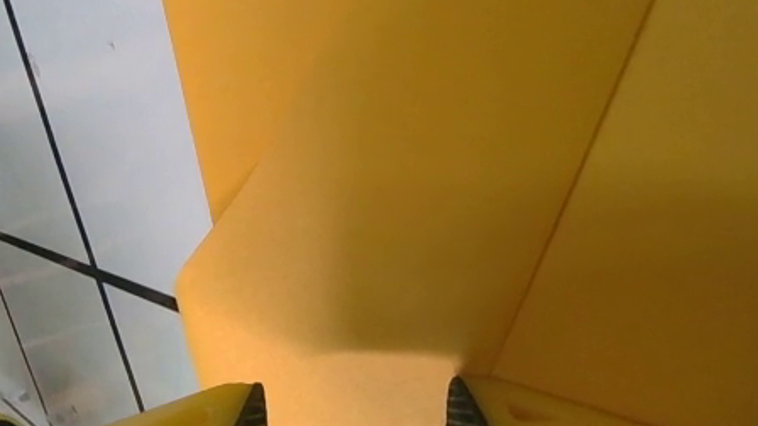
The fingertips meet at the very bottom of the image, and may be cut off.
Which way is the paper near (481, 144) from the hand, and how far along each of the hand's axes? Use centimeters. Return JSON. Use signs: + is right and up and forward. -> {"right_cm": 1.3, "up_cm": 4.1, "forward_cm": 0.1}
